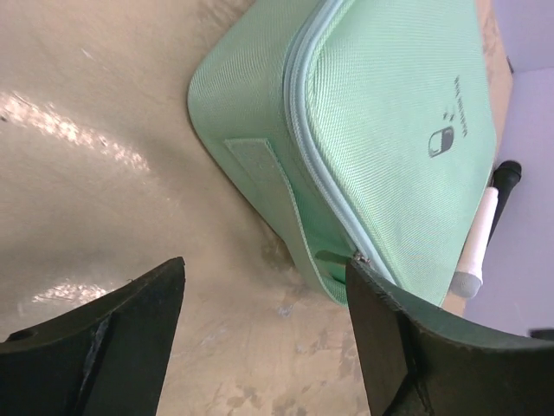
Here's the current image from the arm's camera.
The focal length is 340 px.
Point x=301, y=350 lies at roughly 0.309 meters from the camera.
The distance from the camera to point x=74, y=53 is 0.157 meters.
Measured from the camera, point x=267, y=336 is 0.274 meters away.
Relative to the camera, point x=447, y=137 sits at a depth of 0.245 meters.
